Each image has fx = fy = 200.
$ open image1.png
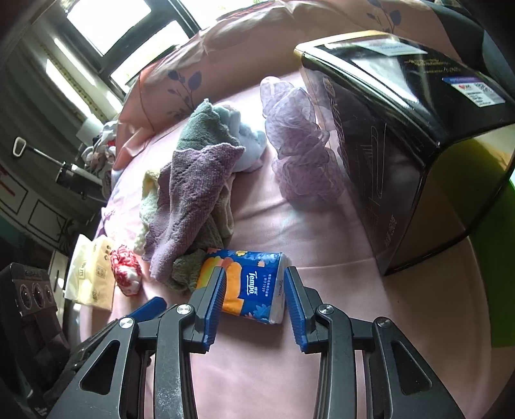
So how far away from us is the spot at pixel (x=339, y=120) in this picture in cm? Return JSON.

{"value_cm": 9.5}

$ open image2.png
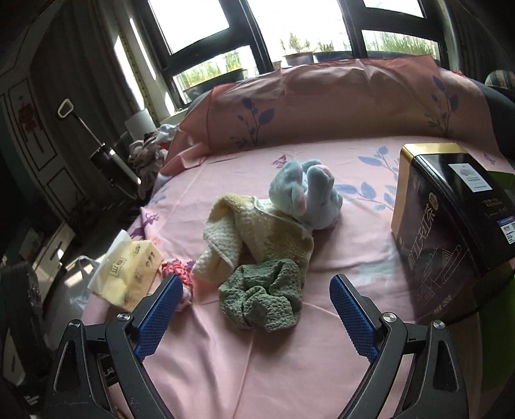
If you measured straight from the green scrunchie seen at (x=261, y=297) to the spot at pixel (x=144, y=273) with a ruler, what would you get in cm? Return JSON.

{"value_cm": 20.1}

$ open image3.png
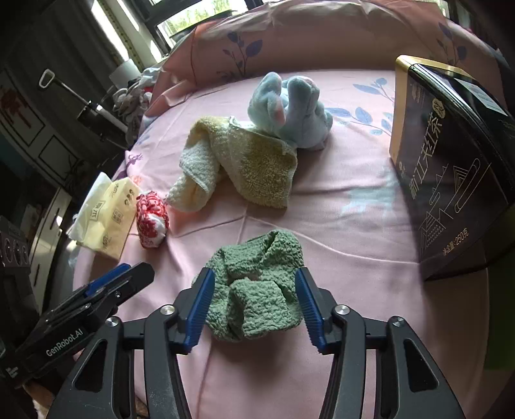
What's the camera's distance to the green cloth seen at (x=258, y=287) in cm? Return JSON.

{"value_cm": 12.0}

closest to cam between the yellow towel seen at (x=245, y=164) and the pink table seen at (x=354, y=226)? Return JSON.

{"value": "pink table"}

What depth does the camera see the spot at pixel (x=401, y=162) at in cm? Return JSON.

{"value_cm": 15.0}

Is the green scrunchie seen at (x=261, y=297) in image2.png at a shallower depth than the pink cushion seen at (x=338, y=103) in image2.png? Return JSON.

{"value": true}

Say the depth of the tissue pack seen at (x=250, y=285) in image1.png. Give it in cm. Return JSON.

{"value_cm": 13.5}

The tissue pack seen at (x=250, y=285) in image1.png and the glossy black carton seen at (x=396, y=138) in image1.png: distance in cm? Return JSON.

{"value_cm": 12.3}

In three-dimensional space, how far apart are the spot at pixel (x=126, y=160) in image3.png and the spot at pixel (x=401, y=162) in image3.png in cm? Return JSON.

{"value_cm": 47.6}

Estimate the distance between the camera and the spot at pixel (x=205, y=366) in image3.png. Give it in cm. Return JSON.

{"value_cm": 13.5}

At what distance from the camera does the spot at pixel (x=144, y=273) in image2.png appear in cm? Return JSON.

{"value_cm": 26.7}

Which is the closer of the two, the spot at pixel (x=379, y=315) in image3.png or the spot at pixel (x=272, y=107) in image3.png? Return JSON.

{"value": "spot at pixel (x=379, y=315) in image3.png"}

